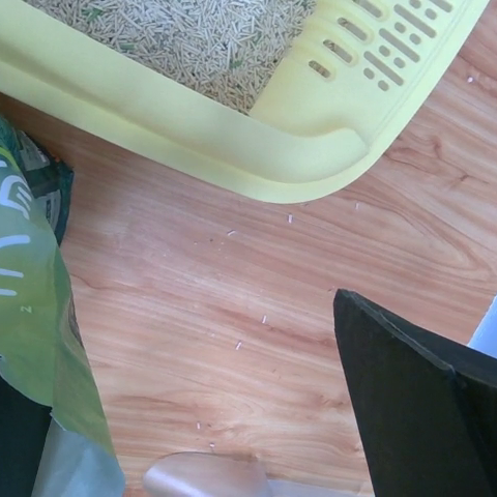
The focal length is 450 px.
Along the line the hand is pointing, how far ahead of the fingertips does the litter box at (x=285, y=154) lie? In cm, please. 8.8cm.
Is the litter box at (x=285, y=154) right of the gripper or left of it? Right.
